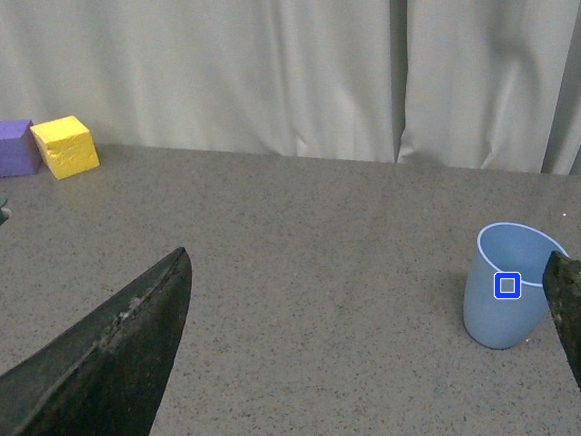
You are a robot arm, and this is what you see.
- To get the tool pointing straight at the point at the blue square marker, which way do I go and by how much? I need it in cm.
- Right by 13.4 cm, then down by 16.8 cm
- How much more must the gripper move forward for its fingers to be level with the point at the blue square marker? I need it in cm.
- 17.2 cm
